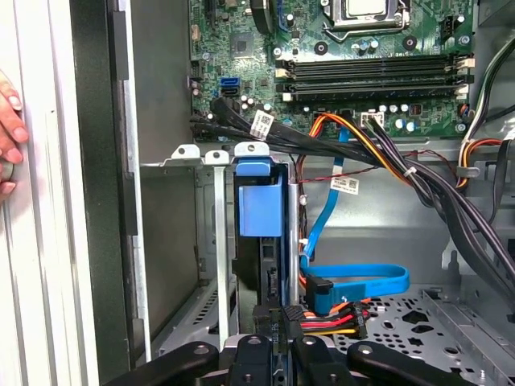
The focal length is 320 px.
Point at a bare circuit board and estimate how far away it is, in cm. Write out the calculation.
Position in the image: (270, 72)
Edges: (191, 68), (469, 68)
Size in pixels = 469 - 191 = 278 px
Actual size ~ 23.7 cm
Depth = focal length * actual size / size in pixels = 320 * 23.7 / 278 = 27.3 cm
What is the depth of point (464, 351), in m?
0.21
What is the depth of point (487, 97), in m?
0.27
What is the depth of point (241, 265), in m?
0.17
